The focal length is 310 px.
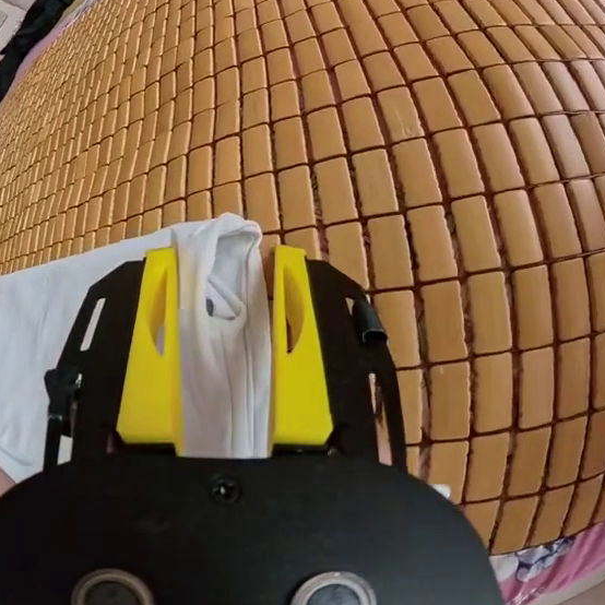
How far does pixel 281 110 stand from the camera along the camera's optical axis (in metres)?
0.195

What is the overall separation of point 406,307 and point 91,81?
490 millimetres

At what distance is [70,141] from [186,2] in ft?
0.816

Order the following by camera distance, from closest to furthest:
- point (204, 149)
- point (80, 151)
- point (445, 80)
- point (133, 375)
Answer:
1. point (133, 375)
2. point (445, 80)
3. point (204, 149)
4. point (80, 151)

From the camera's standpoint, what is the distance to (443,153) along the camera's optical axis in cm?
15.9

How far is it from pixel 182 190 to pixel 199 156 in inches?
1.20

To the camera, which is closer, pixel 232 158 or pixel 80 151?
pixel 232 158

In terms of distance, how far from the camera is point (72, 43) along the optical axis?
355 mm

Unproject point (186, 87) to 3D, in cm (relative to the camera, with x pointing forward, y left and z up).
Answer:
(22.7, 10.0, 20.1)

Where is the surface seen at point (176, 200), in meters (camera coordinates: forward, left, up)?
(0.219, 0.098, 0.080)

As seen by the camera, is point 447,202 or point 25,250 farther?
point 25,250

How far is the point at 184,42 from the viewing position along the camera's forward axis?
23.7 centimetres

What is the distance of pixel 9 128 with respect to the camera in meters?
0.402

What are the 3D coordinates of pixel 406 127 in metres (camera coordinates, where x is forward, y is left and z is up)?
(0.167, -0.069, 0.101)

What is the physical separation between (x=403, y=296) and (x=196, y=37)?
323 millimetres

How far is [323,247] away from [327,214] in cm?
2.0

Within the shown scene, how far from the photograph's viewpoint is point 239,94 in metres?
0.210

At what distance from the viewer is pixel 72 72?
0.324m

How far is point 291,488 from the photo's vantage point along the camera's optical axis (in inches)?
2.03

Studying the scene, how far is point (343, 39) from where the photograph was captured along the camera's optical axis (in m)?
0.184

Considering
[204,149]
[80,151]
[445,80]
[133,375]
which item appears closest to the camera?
[133,375]

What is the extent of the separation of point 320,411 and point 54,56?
0.842 meters

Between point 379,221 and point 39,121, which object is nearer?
point 379,221
